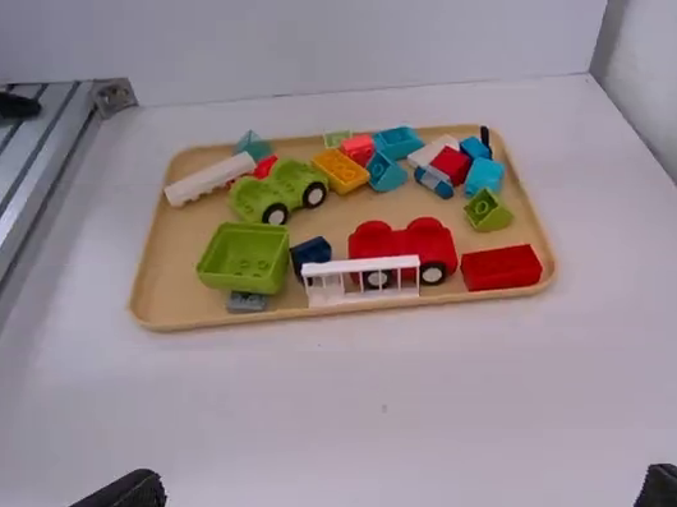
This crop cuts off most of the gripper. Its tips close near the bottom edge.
The distance from the fingertips to the red vehicle at pixel (x=427, y=239) is 36.8 centimeters.
